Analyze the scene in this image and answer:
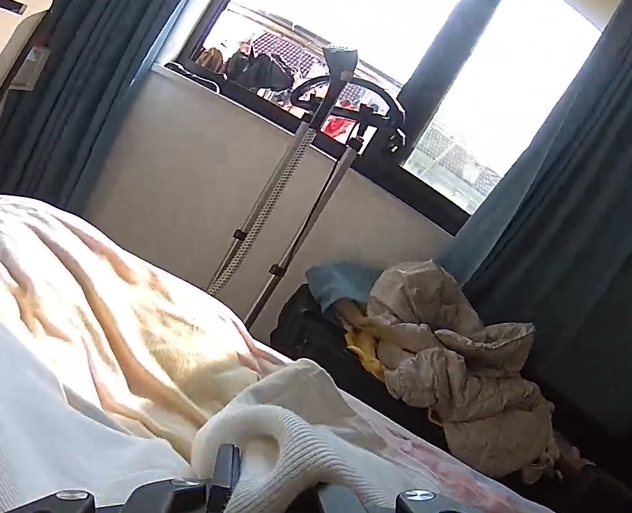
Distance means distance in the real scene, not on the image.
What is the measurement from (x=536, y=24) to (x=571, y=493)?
5.303ft

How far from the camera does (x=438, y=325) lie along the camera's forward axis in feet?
4.86

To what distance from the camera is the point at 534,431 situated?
1304mm

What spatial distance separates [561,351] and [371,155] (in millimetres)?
976

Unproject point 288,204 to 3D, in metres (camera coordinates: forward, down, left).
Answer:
(1.739, -0.172, 0.090)

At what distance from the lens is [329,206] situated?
5.780 ft

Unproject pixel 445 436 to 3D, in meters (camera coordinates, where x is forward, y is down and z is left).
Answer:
(1.262, 0.448, -0.343)

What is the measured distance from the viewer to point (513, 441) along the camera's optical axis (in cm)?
126.0

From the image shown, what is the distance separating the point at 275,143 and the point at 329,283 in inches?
20.07

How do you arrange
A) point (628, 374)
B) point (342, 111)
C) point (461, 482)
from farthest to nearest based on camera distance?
point (628, 374) > point (342, 111) > point (461, 482)

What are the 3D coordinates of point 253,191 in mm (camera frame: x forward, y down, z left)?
(1711, -217, 200)

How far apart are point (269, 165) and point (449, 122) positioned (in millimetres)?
688

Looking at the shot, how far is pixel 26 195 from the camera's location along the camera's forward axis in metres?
1.64

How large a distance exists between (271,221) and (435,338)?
2.239 feet

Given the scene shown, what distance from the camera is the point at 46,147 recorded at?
5.244 ft

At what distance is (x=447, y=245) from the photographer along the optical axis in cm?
172.5

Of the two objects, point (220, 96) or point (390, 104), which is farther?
point (220, 96)

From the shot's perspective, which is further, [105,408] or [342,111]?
[342,111]

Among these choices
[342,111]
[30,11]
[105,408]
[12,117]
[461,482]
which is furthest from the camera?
[12,117]

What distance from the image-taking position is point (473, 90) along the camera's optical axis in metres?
1.81

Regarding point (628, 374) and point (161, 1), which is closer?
point (161, 1)

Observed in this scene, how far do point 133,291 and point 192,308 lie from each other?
0.06 m

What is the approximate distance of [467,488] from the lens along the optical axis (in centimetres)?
62.0
